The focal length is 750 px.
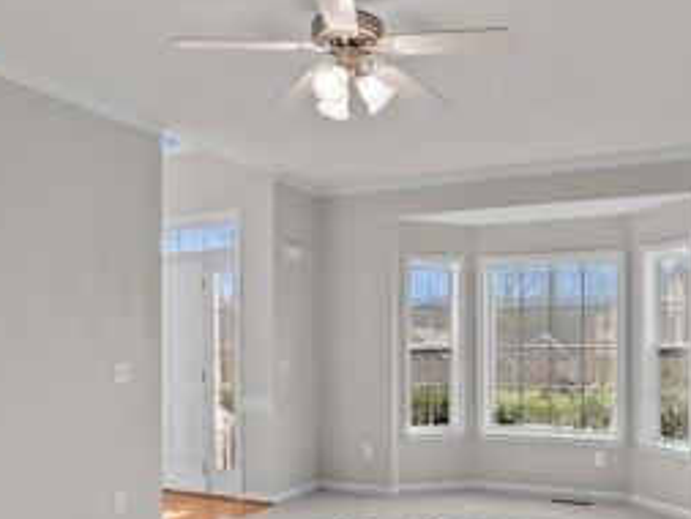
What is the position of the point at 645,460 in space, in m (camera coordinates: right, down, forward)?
(2.29, 1.53, 5.42)

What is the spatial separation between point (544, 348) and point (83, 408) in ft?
11.9

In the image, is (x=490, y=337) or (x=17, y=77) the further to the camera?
(x=490, y=337)

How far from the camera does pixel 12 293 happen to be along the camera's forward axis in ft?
12.4

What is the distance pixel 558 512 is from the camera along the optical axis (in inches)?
207

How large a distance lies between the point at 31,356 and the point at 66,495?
0.77m

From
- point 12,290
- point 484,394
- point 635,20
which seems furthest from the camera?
point 484,394

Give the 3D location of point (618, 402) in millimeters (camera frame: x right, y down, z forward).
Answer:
(2152, 1134, 5668)

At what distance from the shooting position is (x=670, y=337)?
542 centimetres

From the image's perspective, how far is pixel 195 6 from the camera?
10.4 ft

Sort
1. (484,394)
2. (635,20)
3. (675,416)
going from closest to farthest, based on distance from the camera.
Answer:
(635,20)
(675,416)
(484,394)

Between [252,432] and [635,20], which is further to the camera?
[252,432]

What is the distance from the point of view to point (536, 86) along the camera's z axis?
3.92 meters

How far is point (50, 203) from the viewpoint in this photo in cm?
404

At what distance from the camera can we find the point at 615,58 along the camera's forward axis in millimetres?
3561

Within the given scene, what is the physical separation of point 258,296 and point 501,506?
246cm

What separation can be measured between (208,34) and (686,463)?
4123mm

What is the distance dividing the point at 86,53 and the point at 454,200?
3.04m

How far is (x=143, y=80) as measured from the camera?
4025 millimetres

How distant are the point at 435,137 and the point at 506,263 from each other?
177 cm

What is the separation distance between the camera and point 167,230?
20.9 feet

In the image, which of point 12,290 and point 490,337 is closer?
point 12,290

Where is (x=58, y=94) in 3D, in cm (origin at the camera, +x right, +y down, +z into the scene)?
(-145, -82, 414)
